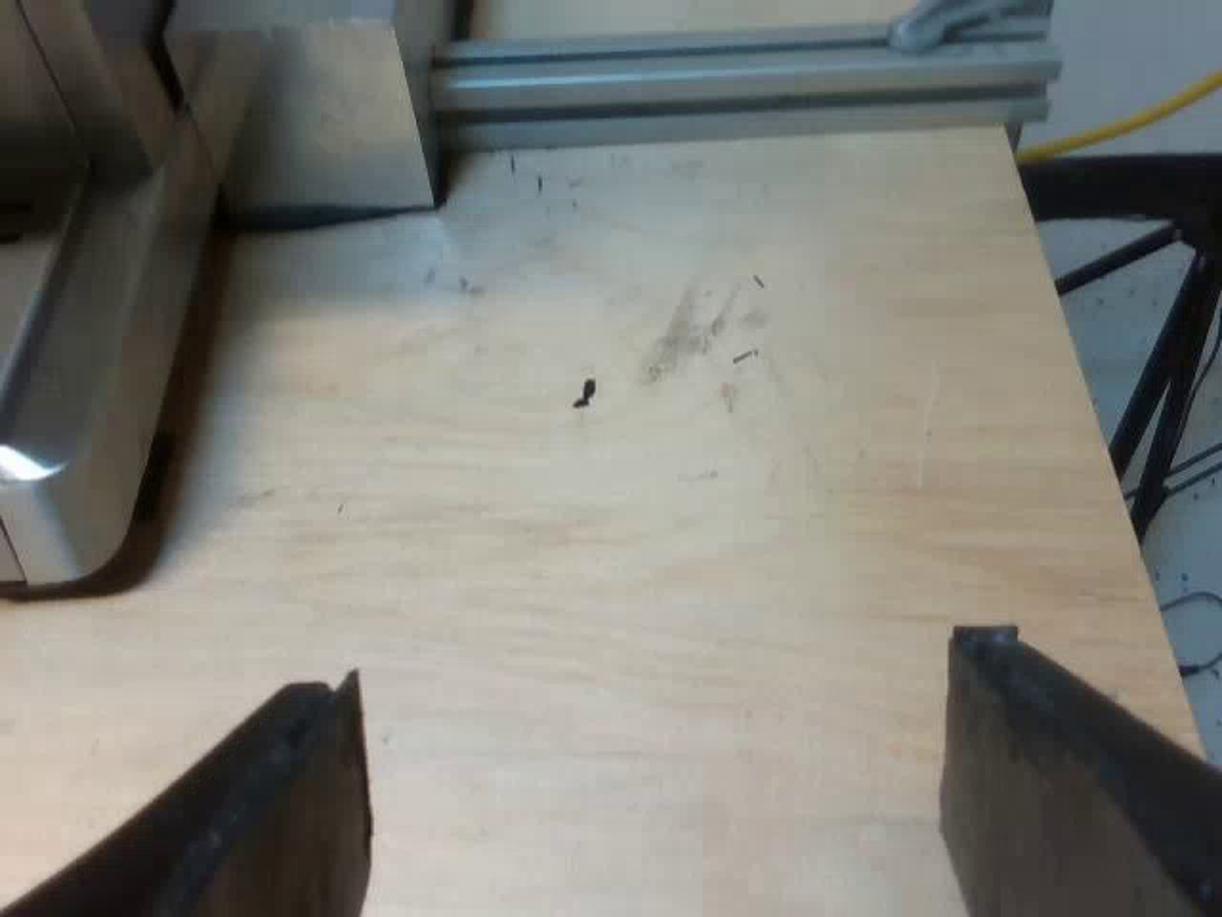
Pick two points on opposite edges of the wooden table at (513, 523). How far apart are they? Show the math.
True span: about 29.0 cm
Edges: (168, 523), (1129, 523)
Span in pixels = 1129 - 168 = 961 px
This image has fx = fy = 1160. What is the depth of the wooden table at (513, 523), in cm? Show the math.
Depth = focal length * true span / span in pixels = 1160 * 29.0 / 961 = 35.0 cm
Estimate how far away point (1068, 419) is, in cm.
37.3
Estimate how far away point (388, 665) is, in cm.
32.8
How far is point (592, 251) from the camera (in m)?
0.432
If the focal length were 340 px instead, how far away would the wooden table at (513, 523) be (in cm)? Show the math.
Depth = focal length * true span / span in pixels = 340 * 29.0 / 961 = 10.3 cm
